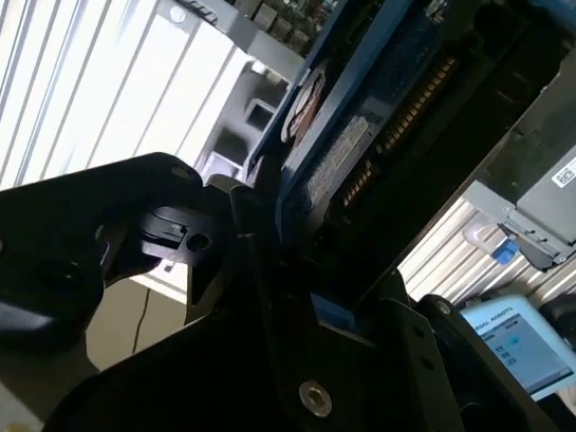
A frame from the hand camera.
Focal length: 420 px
[request] Camera-to-point <256, 214> range in metres?
[reply] Roughly 0.111 m.
[request] Tell me how far into the scene point <319, 228> sits, measured from the camera. Report lengths in metres.
[reply] Roughly 0.104 m.
[request] Say which is nearer to the lens: point <124, 118> or point <491, 71>.
[reply] Point <491, 71>.
[request] What's the depth to point <322, 223> in metres?
[reply] Roughly 0.103 m.
[request] How far would I have to move to get from point <256, 214> to point <491, 71> in a straight line in metres?
[reply] Roughly 0.064 m.
